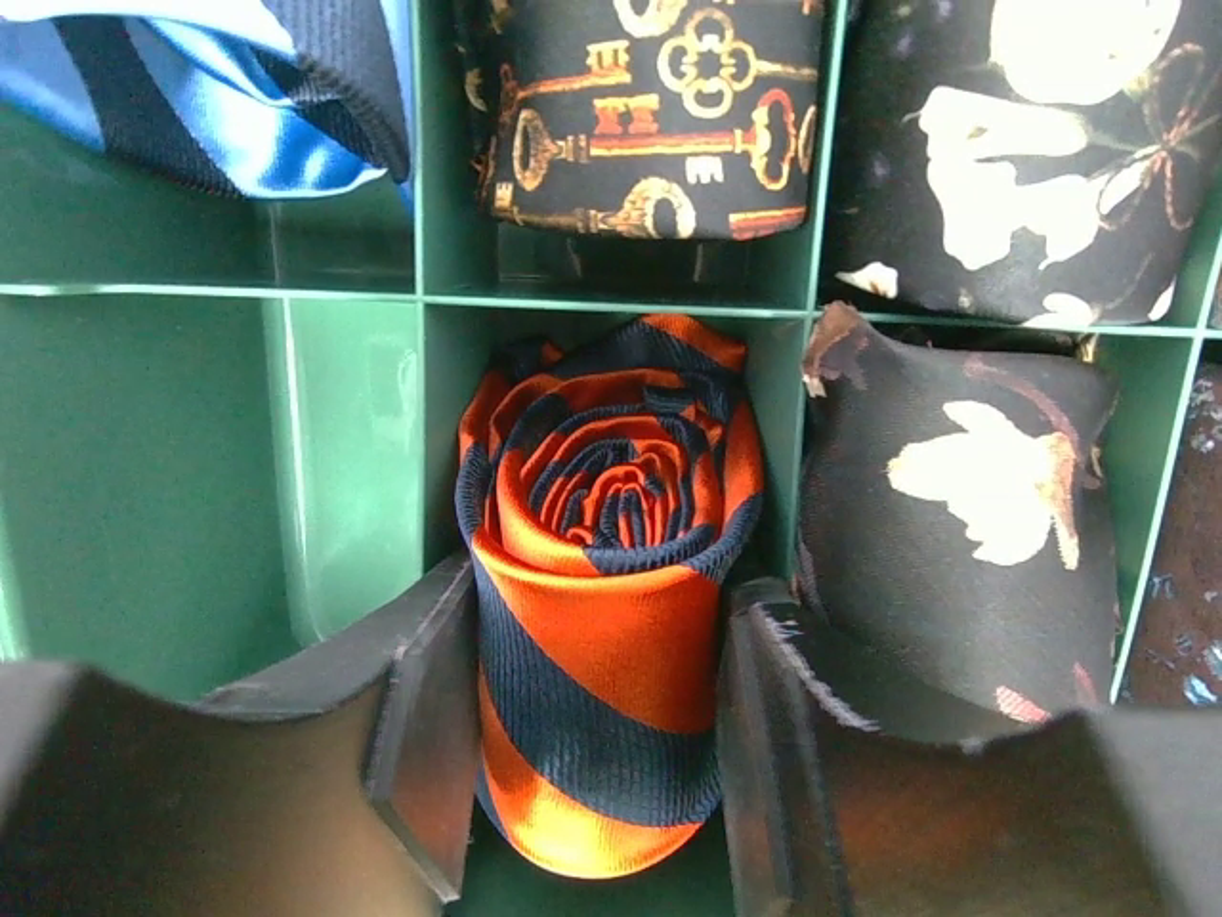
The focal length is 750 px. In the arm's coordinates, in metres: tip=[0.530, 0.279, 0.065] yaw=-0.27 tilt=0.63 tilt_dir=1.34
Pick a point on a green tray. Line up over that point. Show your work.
Green tray: pixel (170, 476)
Spot straight below the gripper: (599, 548)
Gap right in the picture ≈ -0.084 m
Gap up in the picture ≈ 0.014 m
Picture right, in the arm's axes = (cos(yaw), sin(yaw)) = (cos(-0.27), sin(-0.27)) = (0.964, -0.267)
Picture up, in the arm's axes = (-sin(yaw), cos(yaw)) = (0.267, 0.964)
Move = gap right × picture right + gap up × picture up = -0.084 × (0.964, -0.267) + 0.014 × (0.267, 0.964) = (-0.077, 0.036) m
New position = tip + move = (0.530, 0.279) + (-0.077, 0.036) = (0.453, 0.315) m
Length of the move = √((-0.077)² + 0.036²) = 0.085 m
Lined up already (within 0.02 m)? 0.085 ≥ 0.02, so no
